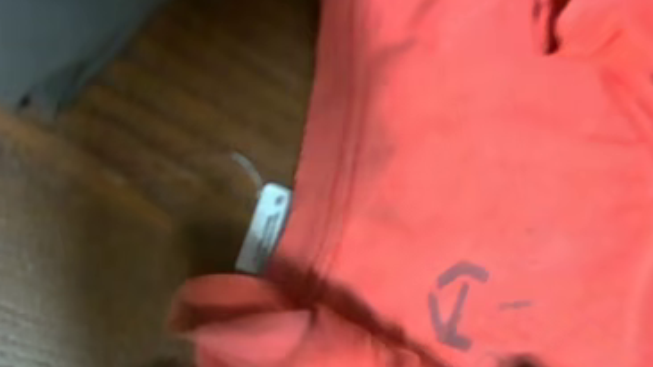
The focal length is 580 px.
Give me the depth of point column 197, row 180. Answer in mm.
202 millimeters.
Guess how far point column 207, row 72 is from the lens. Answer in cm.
21 centimeters.
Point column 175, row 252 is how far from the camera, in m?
0.20 meters.
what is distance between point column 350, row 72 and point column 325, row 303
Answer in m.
0.09 meters.
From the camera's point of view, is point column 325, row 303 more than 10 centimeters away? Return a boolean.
True
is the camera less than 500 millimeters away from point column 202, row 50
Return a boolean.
True
